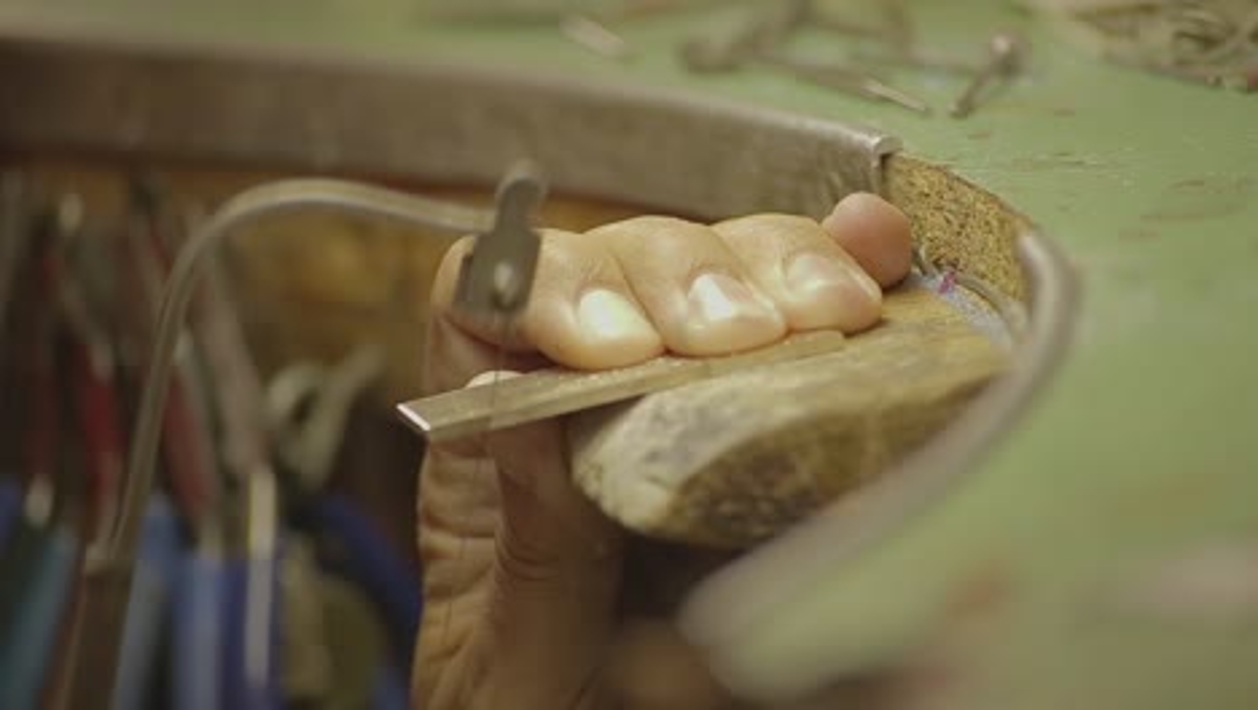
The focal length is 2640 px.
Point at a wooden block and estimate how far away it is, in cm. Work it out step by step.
Pixel: (783, 431)
Opposite edges: (590, 496), (1003, 350)
Size in pixels = sqrt((1003 - 590)^2 + (496 - 350)^2) = 438 px
Real size ≈ 8.5 cm
Depth = focal length * real size / size in pixels = 2640 * 8.5 / 438 = 51.2 cm
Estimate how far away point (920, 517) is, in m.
0.458
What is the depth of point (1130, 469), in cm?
46.9
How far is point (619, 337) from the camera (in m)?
0.559
